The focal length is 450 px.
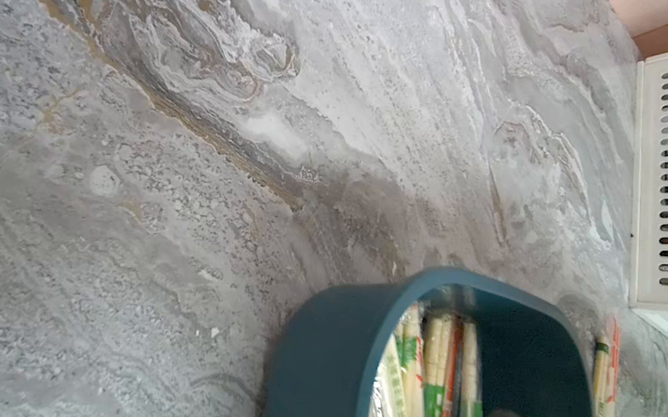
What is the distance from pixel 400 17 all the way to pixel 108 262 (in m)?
0.207

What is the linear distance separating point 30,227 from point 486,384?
0.231 meters

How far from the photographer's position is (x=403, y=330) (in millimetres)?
220

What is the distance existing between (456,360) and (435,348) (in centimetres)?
1.4

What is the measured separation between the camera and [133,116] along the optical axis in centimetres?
15.8

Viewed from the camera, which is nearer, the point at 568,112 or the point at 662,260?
the point at 568,112

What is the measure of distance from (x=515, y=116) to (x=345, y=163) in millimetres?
177

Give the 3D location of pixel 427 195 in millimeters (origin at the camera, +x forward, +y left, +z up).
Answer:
(276, -52, 8)

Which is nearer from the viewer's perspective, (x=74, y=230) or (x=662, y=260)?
(x=74, y=230)

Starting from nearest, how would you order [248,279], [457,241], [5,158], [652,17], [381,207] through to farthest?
[5,158] < [248,279] < [381,207] < [457,241] < [652,17]

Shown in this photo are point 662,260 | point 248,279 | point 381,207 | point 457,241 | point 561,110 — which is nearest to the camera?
point 248,279

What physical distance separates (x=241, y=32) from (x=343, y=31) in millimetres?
64

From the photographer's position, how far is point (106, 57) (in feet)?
0.499

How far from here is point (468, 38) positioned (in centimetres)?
31.7

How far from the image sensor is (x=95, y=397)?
0.146 metres

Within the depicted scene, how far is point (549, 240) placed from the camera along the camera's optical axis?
0.370 metres

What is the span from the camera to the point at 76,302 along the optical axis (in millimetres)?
143

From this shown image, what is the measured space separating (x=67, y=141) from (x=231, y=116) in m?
0.067

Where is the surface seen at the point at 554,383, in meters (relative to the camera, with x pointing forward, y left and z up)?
(0.241, -0.102, -0.077)

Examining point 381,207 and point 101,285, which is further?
point 381,207

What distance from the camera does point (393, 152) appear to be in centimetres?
25.7

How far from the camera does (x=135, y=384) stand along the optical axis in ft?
0.509

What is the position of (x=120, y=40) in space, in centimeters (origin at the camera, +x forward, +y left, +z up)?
(15.6, 7.9, 5.8)
